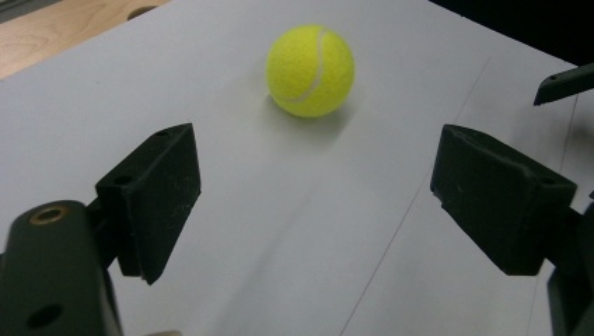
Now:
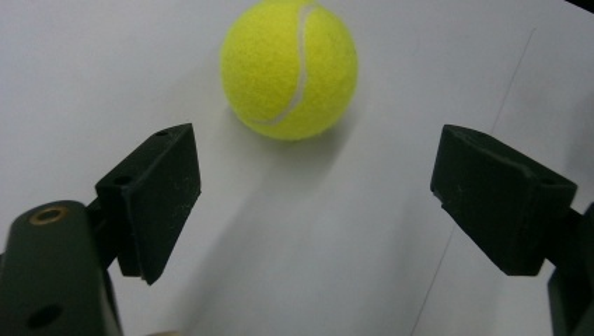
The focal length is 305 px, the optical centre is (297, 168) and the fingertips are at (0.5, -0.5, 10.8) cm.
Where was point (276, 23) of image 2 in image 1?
[304, 38]
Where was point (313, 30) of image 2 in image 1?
[326, 42]
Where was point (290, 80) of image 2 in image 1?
[312, 71]
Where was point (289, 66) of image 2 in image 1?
[311, 62]
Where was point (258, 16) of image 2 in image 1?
[293, 34]
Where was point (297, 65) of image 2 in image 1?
[317, 62]
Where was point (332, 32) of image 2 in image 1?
[338, 45]
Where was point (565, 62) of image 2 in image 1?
[512, 81]
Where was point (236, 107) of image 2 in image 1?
[276, 90]
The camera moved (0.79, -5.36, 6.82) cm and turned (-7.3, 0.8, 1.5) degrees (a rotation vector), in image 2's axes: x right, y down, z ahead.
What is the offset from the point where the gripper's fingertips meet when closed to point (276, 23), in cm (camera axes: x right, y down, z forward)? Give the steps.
Match in image 1: (304, 38)
Lens distortion: small
Without the rotation = (304, 38) rotated by (7.3, -0.8, -1.5) degrees = (296, -11)
Disparity in y = -11 − 23 = -34 px
Pixels from centre = -11 − 168 = -179 px
Depth = (focal length × move down − pixels from centre × move ahead) / disparity = (305 × (-5.36) − (-179) × 6.82) / (-34) = (-1634.8 − (-1220.78)) / (-34) = -414.02 / (-34) = 12.2 cm
Right of the camera = (x − centre x) × depth / focal length = (276 − 297) × 12.2 / 305 = -0.8 cm
Down from the camera = (y − centre y) × depth / focal length = (23 − 168) × 12.2 / 305 = -5.8 cm
Offset = (right, down, depth) − fingertips = (-0.8, -5.8, 12.2) − (0.5, -0.5, 10.8) = (-1.3, -5.3, 1.4) cm
Between the fingers? no
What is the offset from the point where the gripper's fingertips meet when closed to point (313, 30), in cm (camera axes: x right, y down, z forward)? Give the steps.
Match in image 1: (326, 42)
Lens distortion: small
Without the rotation = (326, 42) rotated by (7.3, -0.8, -1.5) degrees = (319, -7)
Disparity in y = -7 − 30 = -37 px
Pixels from centre = -7 − 168 = -175 px
Depth = (focal length × move down − pixels from centre × move ahead) / disparity = (305 × (-5.36) − (-175) × 6.82) / (-37) = (-1634.8 − (-1193.5)) / (-37) = -441.3 / (-37) = 11.9 cm
Right of the camera = (x − centre x) × depth / focal length = (313 − 297) × 11.9 / 305 = 0.6 cm
Down from the camera = (y − centre y) × depth / focal length = (30 − 168) × 11.9 / 305 = -5.4 cm
Offset = (right, down, depth) − fingertips = (0.6, -5.4, 11.9) − (0.5, -0.5, 10.8) = (0.1, -4.9, 1.1) cm
Between the fingers? no
